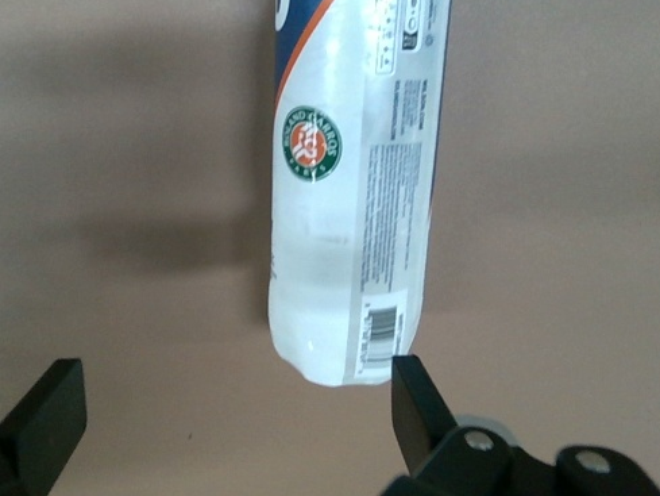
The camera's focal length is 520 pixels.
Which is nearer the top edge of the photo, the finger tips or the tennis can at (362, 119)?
the tennis can at (362, 119)
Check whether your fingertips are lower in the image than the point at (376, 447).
no
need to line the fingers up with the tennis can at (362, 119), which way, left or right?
right
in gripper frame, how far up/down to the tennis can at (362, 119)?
up 0.076 m
